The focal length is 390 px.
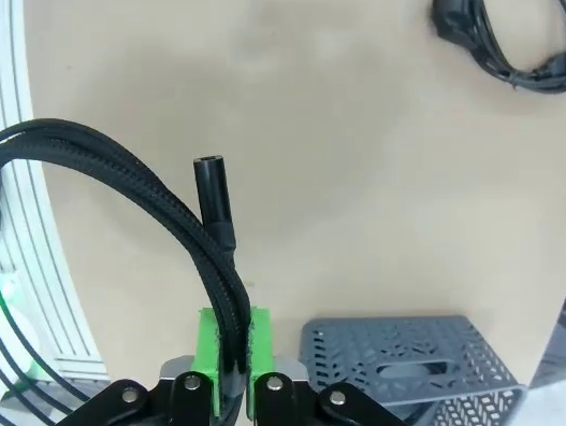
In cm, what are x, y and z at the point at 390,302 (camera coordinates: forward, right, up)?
(39.9, 11.4, -9.5)

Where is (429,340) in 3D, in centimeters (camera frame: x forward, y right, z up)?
(36.9, 15.0, -13.0)

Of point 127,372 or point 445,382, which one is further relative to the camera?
point 127,372

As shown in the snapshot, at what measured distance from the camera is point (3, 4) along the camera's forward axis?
1.181 ft

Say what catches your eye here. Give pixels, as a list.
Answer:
- black cable (214, 194)

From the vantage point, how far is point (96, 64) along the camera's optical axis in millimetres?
295

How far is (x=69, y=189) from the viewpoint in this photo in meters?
0.34

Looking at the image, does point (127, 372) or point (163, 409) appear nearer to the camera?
point (163, 409)

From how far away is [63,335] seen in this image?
58.8 cm

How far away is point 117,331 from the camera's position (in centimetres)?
40.3

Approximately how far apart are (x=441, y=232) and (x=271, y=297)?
0.18 meters

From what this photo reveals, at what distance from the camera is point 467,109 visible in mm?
321

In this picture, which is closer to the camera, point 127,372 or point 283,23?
point 283,23

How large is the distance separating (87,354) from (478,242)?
0.64m

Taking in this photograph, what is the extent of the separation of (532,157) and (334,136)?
20.9 cm

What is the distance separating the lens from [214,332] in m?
0.13

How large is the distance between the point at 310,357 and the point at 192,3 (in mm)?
328

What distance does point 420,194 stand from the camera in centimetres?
35.2
